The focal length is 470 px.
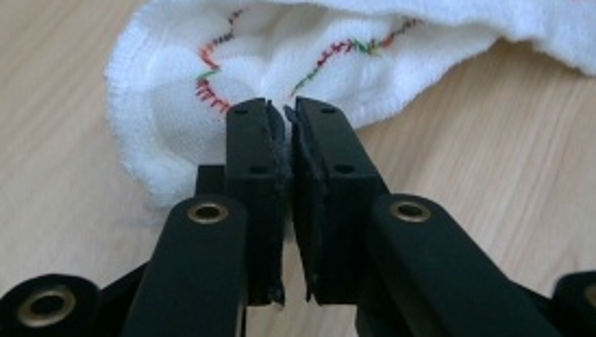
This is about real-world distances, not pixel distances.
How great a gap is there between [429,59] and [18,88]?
0.484 feet

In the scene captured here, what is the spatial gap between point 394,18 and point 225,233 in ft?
0.30

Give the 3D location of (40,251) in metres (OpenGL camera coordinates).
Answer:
(-0.082, -0.026, -0.143)

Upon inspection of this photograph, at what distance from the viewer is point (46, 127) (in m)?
0.16

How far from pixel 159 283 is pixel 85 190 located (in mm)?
109

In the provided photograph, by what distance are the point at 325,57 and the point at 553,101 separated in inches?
4.02

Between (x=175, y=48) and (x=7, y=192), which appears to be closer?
(x=175, y=48)

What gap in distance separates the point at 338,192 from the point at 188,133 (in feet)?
0.15

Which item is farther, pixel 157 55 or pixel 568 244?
pixel 568 244

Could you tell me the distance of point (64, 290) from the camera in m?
0.06

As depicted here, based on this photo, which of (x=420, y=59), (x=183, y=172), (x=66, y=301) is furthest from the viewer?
(x=420, y=59)

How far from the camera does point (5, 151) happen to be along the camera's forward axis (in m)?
0.16

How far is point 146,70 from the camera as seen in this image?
0.384 feet

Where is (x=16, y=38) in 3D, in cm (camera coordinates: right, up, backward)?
(-11.4, 5.3, -17.8)

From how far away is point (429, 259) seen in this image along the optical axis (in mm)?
68

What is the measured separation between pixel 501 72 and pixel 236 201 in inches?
5.76

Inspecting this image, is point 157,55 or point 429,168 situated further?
point 429,168

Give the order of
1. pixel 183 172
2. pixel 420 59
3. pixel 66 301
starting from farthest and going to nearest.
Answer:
pixel 420 59 > pixel 183 172 > pixel 66 301

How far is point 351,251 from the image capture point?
0.09 m

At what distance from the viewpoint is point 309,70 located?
5.03 inches

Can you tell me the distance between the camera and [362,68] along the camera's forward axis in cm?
13.2

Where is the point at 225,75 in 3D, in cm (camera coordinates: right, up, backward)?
(-1.9, 2.4, -11.9)

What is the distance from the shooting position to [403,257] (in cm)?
6.8
